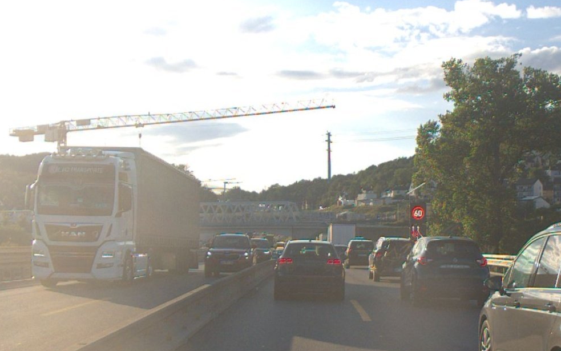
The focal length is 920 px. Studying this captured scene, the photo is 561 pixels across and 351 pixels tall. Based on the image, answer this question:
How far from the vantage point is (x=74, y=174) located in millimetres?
26776

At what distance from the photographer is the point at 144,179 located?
29640mm

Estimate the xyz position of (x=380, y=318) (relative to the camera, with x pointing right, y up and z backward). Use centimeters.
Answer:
(190, -257, -1725)

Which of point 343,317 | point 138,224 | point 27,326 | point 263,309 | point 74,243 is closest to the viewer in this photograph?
point 27,326

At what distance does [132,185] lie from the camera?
91.7 feet

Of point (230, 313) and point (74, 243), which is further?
point (74, 243)

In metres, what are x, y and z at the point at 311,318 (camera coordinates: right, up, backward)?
(0.57, -2.52, -16.93)

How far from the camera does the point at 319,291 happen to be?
68.5 ft

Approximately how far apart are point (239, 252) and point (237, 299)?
16.0 meters

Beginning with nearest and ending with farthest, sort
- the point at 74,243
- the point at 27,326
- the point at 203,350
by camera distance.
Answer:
the point at 203,350, the point at 27,326, the point at 74,243

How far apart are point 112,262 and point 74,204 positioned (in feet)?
8.23

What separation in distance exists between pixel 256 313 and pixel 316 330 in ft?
11.9

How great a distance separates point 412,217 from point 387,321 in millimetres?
59362

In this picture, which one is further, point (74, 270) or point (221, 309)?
point (74, 270)

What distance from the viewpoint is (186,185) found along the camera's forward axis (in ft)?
125

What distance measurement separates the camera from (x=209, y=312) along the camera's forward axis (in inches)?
624

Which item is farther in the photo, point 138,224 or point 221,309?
point 138,224

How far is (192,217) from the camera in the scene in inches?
1556

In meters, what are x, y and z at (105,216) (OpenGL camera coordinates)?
(-5.02, -1.14, -26.72)

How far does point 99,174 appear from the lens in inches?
1058

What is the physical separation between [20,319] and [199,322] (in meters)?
3.77

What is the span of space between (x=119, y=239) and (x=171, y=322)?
15.7 metres

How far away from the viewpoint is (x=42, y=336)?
534 inches
